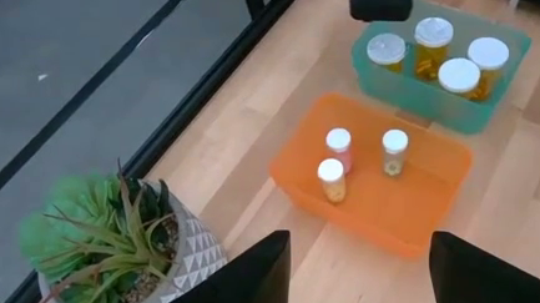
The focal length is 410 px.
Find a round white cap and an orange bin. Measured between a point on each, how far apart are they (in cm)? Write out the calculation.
Round white cap: at (489, 51), depth: about 46.7 cm
Orange bin: at (392, 208), depth: about 46.4 cm
Gap across the image: about 21.5 cm
Depth gap = 46.7 - 46.4 = 0.3 cm
Distance = sqrt(gap across the image^2 + depth gap^2) = sqrt(21.5^2 + 0.3^2) = 21.5 cm
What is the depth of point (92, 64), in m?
1.871
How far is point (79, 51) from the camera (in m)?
1.923
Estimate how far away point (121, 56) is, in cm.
185.4
